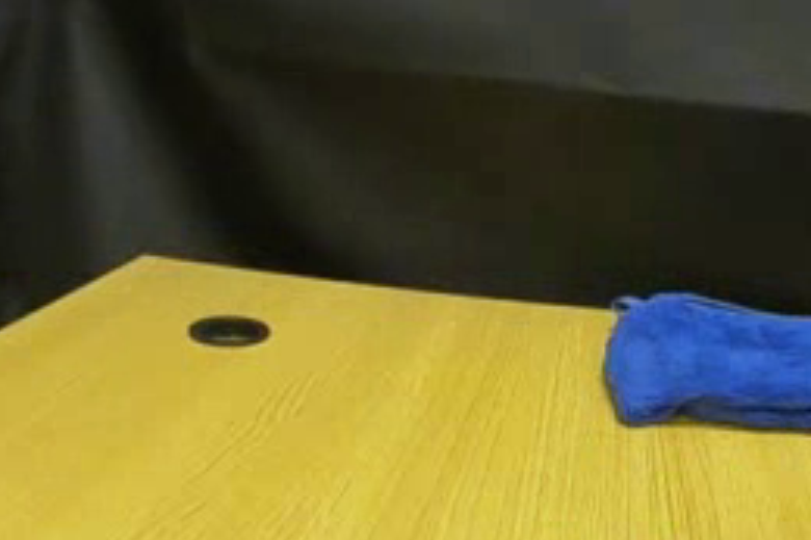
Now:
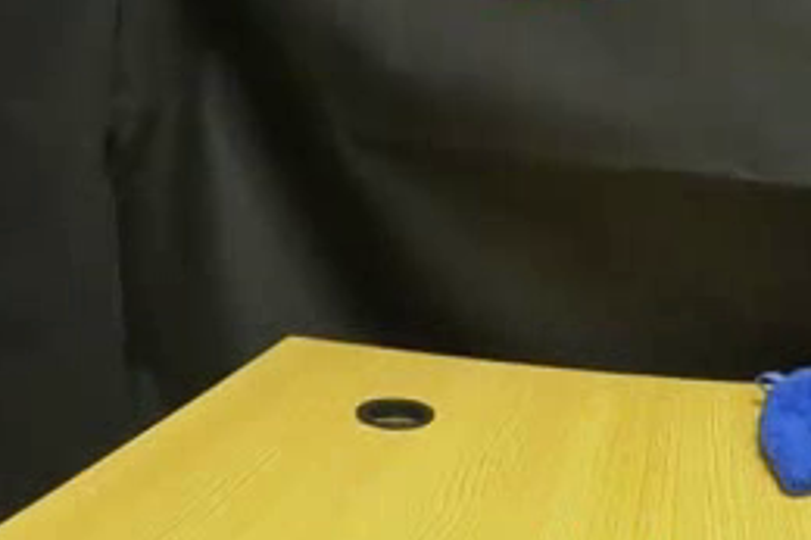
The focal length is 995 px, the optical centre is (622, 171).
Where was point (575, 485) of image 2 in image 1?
[401, 409]
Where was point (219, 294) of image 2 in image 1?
[81, 212]
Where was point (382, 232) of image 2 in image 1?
[241, 149]
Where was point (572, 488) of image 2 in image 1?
[397, 412]
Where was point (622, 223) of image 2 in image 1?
[476, 139]
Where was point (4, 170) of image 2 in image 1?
out of view
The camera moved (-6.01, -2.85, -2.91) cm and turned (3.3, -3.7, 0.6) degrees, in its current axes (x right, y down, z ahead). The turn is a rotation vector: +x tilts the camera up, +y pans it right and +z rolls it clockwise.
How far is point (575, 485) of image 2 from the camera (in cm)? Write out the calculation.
Same point in image 1: (401, 409)
Lens distortion: too large to triangulate
Depth: about 53.4 cm
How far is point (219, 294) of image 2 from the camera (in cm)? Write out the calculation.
Same point in image 1: (81, 212)
Lens distortion: too large to triangulate
Depth: about 83.9 cm
